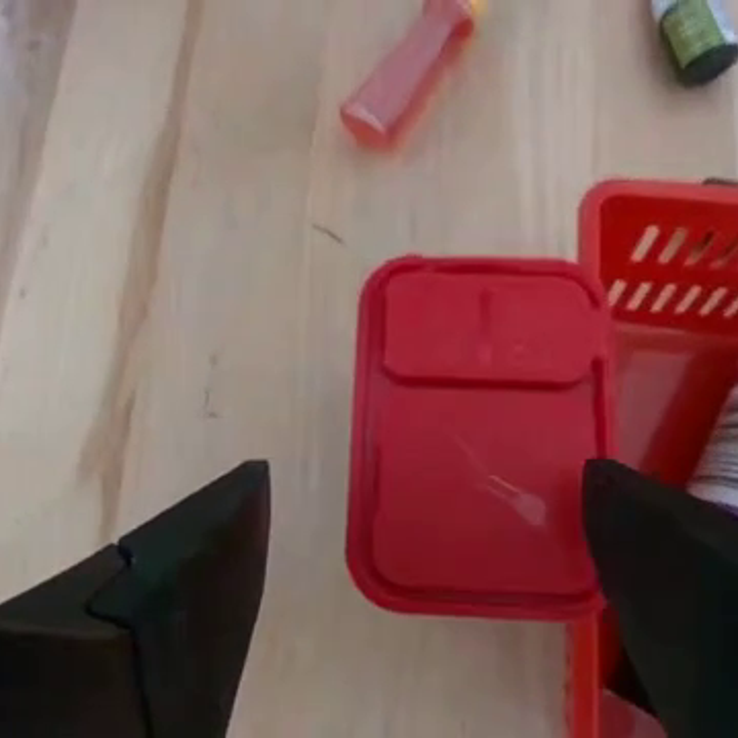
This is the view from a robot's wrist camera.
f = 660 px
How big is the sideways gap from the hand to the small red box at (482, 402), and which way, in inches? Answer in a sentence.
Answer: The left/right displacement of the small red box at (482, 402) relative to the tool tip is 0.4 in to the right.
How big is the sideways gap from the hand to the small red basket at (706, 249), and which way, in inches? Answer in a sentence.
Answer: The left/right displacement of the small red basket at (706, 249) relative to the tool tip is 3.0 in to the right.
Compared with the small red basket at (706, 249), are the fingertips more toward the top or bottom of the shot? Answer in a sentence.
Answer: The fingertips are nearer the bottom of the shot than the small red basket at (706, 249).
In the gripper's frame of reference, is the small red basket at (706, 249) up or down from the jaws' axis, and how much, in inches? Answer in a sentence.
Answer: For the arm to point straight at the small red basket at (706, 249), its up/down shift in the tool frame is 1.1 in up.
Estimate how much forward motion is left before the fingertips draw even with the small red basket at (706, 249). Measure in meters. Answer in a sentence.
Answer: In the gripper's forward direction, the gap from the tips to the small red basket at (706, 249) measures 0.070 m.
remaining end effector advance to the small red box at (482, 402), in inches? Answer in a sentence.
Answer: The small red box at (482, 402) lies ahead of the gripper tips, along the gripper axis, by 0.4 in.
